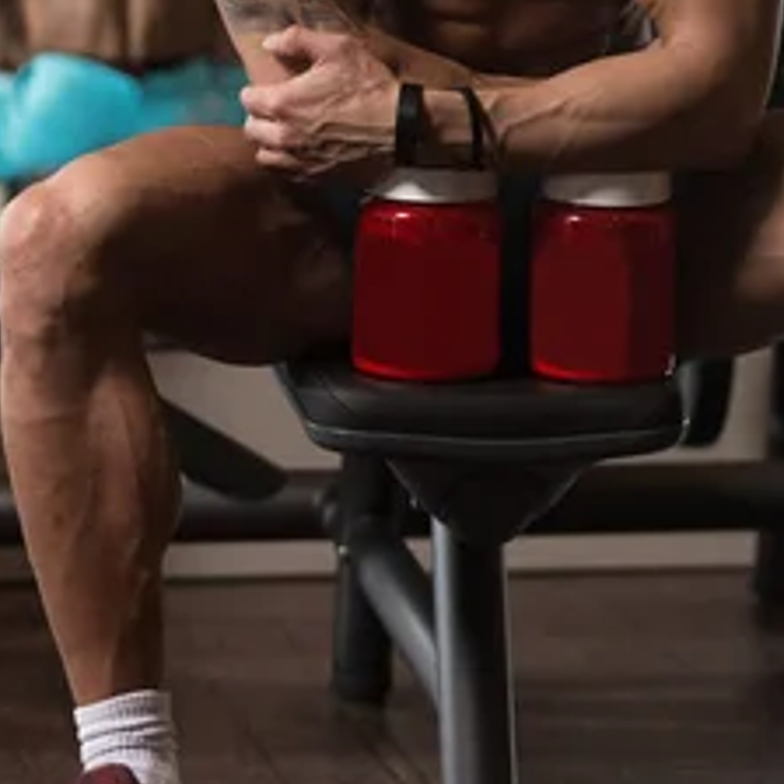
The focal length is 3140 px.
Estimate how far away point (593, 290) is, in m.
2.461
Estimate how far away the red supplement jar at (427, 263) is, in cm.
244.5
